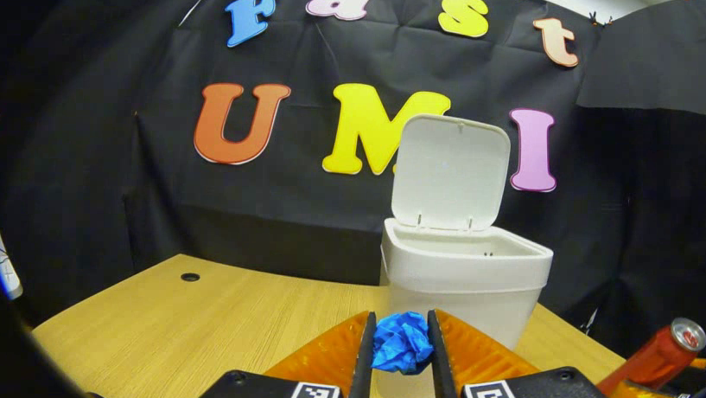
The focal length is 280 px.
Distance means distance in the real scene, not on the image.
Say how far the spot at pixel <410, 114> is from the spot at pixel <453, 353>.
About 84.5 centimeters.
Camera distance of the spot at pixel <555, 41>?
About 76.3 centimeters.
Is the spot at pixel <453, 353> or the spot at pixel <495, 288> the nearer one?
The spot at pixel <453, 353>.
Roughly how far is the spot at pixel <391, 65> from the spot at pixel <495, 288> in the actual scene?
About 85.9 centimeters.
what depth is the spot at pixel <391, 65> at
About 83.6 centimeters.
